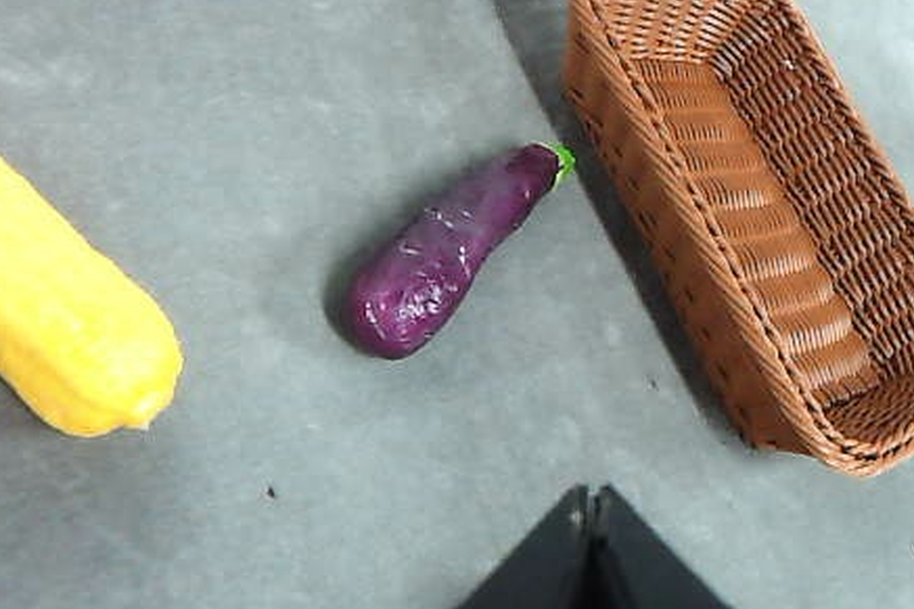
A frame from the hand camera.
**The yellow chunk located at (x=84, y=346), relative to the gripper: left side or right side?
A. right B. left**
B

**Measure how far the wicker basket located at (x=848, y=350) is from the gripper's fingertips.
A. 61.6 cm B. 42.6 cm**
B

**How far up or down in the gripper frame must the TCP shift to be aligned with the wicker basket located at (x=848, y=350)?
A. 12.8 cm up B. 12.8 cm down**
B

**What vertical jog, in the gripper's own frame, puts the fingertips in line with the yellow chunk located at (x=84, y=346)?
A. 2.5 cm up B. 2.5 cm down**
B

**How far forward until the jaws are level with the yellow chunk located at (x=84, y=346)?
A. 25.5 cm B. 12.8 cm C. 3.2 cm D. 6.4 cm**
B

